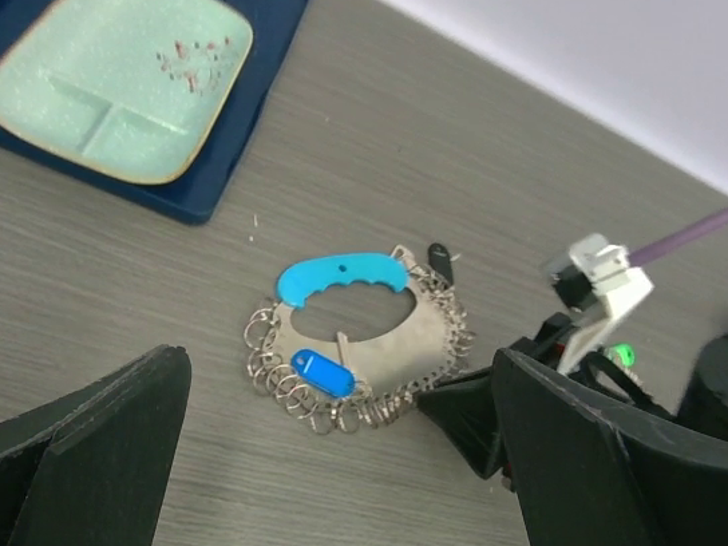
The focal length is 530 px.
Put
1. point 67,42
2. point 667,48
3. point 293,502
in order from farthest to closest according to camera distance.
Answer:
point 667,48, point 67,42, point 293,502

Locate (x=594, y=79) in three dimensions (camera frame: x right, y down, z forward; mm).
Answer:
(310, -260, 719)

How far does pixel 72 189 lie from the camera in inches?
13.83

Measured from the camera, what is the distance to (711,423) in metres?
0.212

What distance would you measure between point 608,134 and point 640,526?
75.3 cm

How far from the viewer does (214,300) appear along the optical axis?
0.363m

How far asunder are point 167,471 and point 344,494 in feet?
0.779

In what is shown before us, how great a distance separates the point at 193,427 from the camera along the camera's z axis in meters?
0.319

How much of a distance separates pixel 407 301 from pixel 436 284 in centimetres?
3.8

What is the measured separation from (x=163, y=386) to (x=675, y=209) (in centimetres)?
76.7

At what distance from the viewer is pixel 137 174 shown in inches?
13.84

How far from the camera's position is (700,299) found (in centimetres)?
65.0

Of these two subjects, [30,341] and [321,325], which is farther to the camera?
[321,325]

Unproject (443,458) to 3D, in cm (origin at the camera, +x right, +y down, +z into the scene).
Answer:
(6.0, 13.9, 38.9)

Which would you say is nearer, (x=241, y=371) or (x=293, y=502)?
(x=293, y=502)

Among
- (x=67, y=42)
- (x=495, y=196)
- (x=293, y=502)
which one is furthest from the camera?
(x=495, y=196)

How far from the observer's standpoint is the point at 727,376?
21.4 cm

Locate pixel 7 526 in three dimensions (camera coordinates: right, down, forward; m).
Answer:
(-0.048, 0.034, 0.068)

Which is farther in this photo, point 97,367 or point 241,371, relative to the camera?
point 241,371

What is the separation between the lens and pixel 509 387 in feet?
0.441

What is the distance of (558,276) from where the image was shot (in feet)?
0.907

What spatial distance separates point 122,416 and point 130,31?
0.405m

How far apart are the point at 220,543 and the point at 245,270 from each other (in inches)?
7.15
